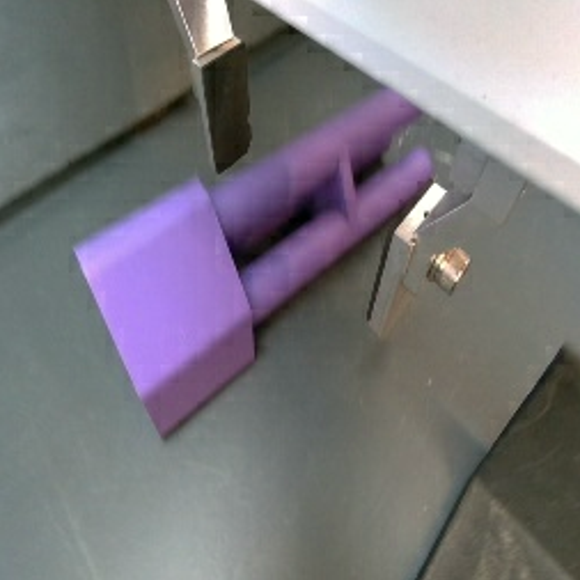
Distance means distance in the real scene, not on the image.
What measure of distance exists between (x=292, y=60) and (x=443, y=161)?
114mm

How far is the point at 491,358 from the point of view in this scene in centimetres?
14.2

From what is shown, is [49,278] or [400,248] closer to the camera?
[400,248]

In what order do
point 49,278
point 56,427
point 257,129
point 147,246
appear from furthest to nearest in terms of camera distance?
point 257,129 > point 49,278 > point 56,427 > point 147,246

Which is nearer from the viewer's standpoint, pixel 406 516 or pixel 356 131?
pixel 406 516

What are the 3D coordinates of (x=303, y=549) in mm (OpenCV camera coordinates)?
(4, 61, 112)

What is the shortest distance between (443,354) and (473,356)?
0.46 inches

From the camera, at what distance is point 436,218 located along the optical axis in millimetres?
101

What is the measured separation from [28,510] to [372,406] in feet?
0.40

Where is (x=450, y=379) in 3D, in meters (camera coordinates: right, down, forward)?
(0.061, 0.026, 0.138)

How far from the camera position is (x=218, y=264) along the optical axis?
11.4 cm

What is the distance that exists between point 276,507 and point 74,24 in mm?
199

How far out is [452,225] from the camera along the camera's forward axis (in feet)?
0.32

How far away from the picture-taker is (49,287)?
0.514 ft

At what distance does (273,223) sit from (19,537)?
0.12 metres

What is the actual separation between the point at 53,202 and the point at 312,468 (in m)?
0.16

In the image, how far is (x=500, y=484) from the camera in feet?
0.36

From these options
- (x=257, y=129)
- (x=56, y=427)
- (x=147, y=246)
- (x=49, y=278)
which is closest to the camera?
(x=147, y=246)

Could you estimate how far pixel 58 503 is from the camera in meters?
0.12

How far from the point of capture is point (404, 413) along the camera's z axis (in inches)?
5.18

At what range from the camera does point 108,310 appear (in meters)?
0.10

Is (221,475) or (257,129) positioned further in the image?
(257,129)

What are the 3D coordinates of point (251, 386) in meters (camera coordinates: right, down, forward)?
(-0.015, 0.028, 0.136)
